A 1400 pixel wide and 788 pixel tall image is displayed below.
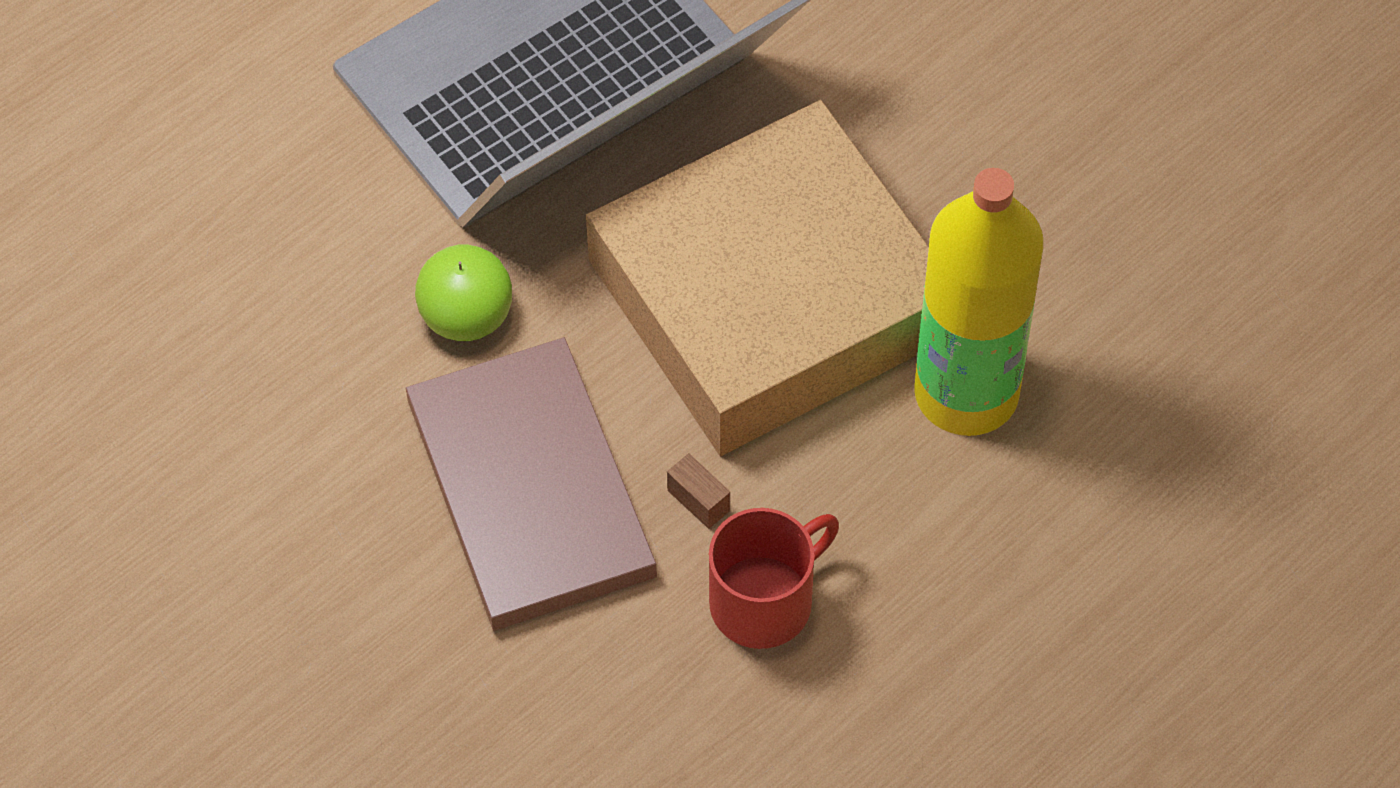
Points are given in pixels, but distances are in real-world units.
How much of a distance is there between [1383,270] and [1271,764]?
47.5cm

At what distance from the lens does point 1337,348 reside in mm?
2731

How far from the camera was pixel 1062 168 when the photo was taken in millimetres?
2822

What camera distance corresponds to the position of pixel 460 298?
8.792 feet

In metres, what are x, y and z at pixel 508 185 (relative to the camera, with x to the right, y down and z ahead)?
(-0.156, -0.170, 2.650)

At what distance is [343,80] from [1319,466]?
909 millimetres

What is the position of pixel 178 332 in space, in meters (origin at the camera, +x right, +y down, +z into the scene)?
(-0.441, -0.052, 2.745)

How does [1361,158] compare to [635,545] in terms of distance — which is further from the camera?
[1361,158]

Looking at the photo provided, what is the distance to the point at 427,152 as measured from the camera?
282.0 cm

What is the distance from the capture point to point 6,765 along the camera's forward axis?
8.365 ft

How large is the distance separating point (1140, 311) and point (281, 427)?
729 millimetres

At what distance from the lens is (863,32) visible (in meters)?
2.896

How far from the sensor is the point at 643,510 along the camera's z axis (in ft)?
8.722

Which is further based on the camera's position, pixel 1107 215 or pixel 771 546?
pixel 1107 215

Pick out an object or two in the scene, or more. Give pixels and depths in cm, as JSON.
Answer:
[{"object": "laptop", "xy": [533, 84], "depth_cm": 285.4}, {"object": "bottle", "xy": [977, 307], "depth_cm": 251.4}]

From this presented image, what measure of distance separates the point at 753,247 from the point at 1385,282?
54.3cm

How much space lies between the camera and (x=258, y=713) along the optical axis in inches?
101.20
